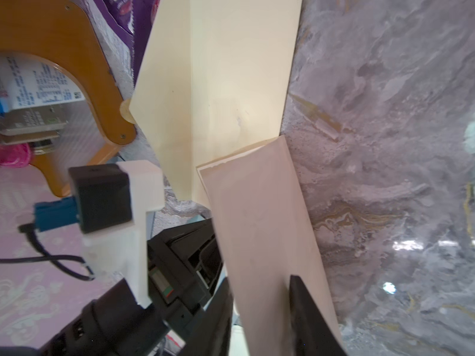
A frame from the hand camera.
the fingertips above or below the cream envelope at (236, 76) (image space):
below
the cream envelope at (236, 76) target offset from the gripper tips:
2.2cm to the left, 8.1cm up, 13.4cm forward
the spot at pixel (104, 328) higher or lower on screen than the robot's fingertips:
lower
